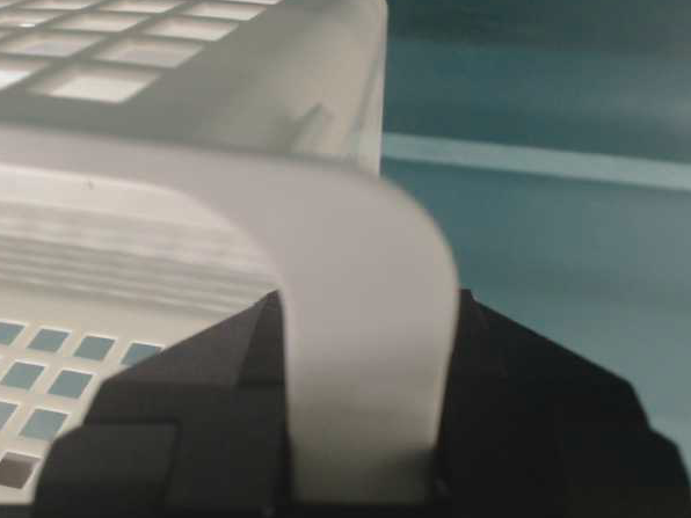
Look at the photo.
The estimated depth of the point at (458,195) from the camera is 37 cm.
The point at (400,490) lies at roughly 10 cm from the camera.
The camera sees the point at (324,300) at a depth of 9 cm.
